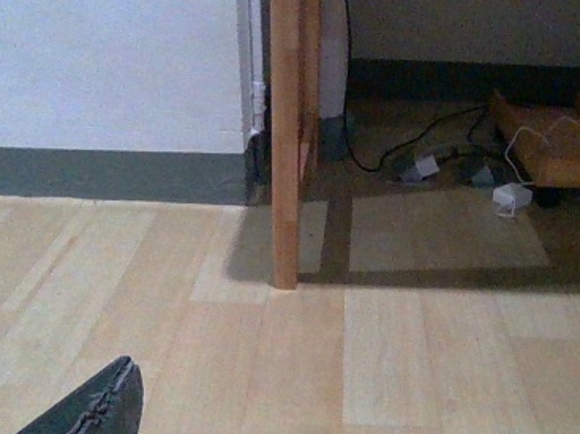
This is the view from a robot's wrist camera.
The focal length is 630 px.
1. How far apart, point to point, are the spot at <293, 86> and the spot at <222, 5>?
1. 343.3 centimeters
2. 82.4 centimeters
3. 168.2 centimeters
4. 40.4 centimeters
4. 40.4 centimeters
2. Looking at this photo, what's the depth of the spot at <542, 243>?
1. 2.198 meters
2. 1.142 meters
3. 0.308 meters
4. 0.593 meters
2. 1.142 meters
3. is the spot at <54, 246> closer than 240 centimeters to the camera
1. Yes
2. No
1. Yes
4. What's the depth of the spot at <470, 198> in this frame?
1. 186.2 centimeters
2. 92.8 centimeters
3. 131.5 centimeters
3. 131.5 centimeters
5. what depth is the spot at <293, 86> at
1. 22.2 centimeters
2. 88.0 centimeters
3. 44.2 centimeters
2. 88.0 centimeters
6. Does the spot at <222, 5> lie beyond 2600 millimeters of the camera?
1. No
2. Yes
1. No
